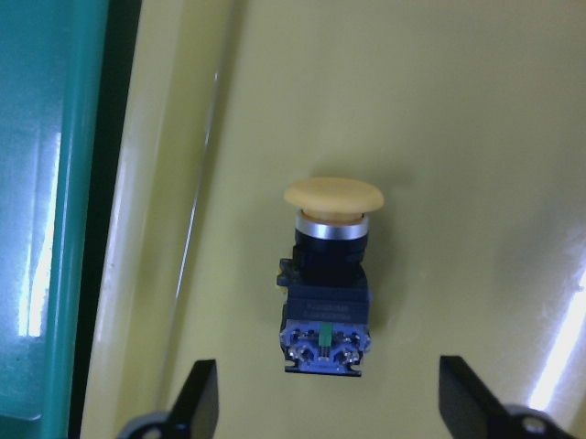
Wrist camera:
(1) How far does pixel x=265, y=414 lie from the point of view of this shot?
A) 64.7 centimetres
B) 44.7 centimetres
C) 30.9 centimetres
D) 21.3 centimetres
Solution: D)
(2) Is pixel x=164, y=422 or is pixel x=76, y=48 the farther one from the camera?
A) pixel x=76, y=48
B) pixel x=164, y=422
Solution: A)
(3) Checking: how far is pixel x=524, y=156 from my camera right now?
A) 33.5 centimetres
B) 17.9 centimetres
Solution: B)
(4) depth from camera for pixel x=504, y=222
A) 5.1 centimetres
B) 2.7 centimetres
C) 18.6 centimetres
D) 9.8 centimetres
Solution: C)
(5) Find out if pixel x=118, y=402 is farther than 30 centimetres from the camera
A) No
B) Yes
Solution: A)
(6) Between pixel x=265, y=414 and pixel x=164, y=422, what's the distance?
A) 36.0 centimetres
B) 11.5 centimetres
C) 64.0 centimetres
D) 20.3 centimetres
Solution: B)
